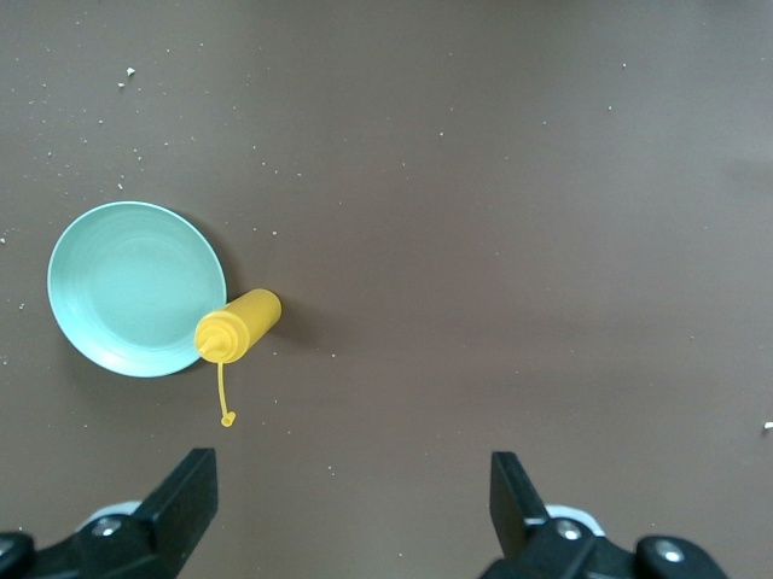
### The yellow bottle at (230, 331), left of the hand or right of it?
Left, as far as I can tell.

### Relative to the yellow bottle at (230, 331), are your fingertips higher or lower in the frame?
In the frame, the fingertips appear lower than the yellow bottle at (230, 331).

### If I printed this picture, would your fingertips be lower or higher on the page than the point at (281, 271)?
In the picture, the fingertips appear lower than the point at (281, 271).

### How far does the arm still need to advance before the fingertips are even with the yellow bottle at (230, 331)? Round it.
Around 24 cm to go.

